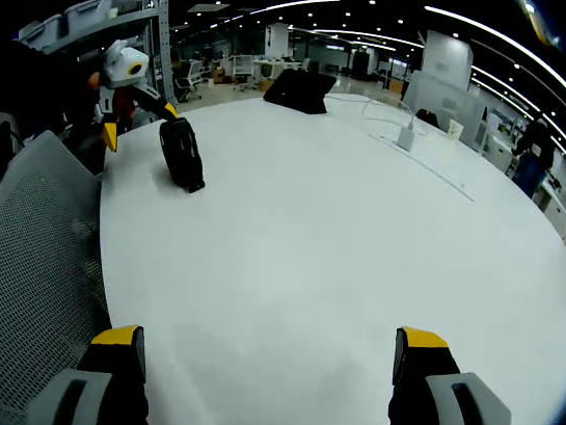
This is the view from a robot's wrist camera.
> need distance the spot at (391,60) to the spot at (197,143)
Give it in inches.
Somewhere around 245.7 inches.
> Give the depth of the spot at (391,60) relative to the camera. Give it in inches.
About 167.3 inches from the camera.
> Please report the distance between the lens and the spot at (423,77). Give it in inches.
Depth: 33.9 inches.
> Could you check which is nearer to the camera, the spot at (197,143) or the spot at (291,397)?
The spot at (291,397) is in front.
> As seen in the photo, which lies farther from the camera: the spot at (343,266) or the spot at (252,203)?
It would be the spot at (252,203).
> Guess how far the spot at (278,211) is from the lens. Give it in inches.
Somewhere near 10.3 inches.
